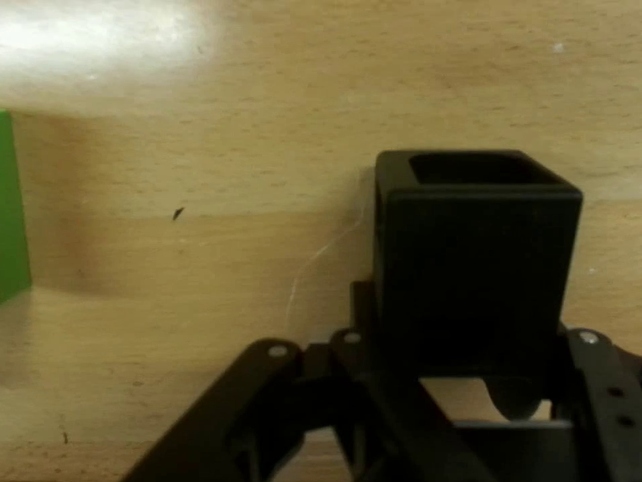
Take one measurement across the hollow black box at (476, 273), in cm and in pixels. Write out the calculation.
Real span ≈ 6.2 cm
Opposite edges: (474, 371), (479, 151)
Apparent span = √((479 - 474)² + (371 - 151)²) = 220 px
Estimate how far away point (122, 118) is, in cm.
15.5
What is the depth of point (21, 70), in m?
0.151
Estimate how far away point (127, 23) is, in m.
0.144
